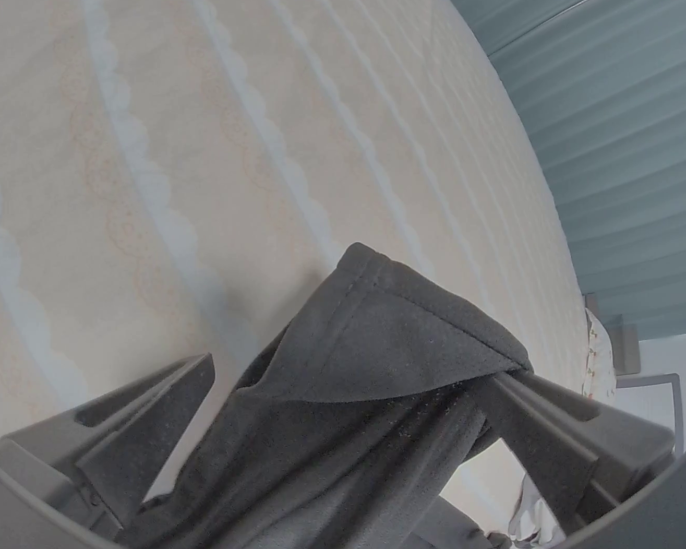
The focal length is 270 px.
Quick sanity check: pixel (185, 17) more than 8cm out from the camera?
yes

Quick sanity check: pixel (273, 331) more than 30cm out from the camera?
no

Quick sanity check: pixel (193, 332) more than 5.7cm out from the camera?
yes

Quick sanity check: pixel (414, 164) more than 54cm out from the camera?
no

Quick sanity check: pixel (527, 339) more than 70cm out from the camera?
no

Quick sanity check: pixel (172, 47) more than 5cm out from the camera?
yes

